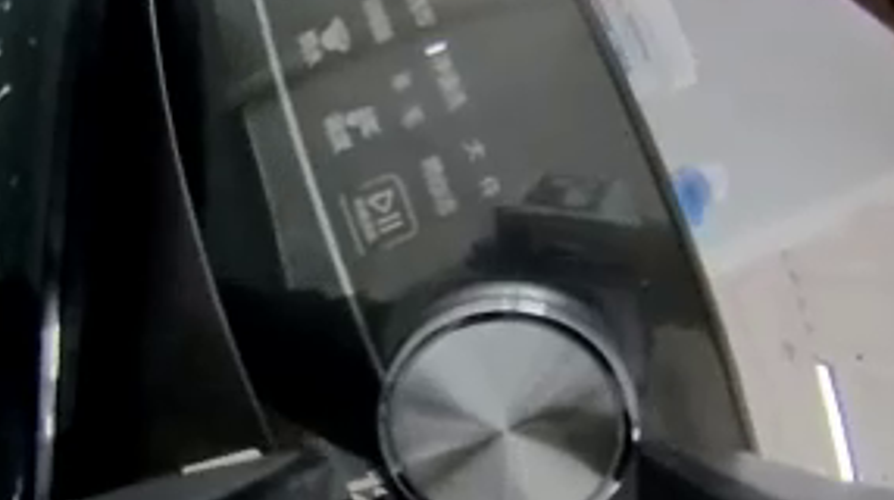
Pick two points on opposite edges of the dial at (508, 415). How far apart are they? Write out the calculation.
Real span ≈ 6.2 cm
Edge pixels: (379, 415), (632, 415)
Span in pixels = 632 - 379 = 253 px
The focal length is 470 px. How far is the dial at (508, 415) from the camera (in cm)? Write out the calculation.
Depth = focal length * real span / span in pixels = 470 * 6.2 / 253 = 11.5 cm
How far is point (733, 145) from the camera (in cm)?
148.6
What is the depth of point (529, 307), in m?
0.11
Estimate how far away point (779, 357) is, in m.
3.49
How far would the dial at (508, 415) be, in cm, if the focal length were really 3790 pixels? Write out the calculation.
Depth = focal length * real span / span in pixels = 3790 * 6.2 / 253 = 92.9 cm
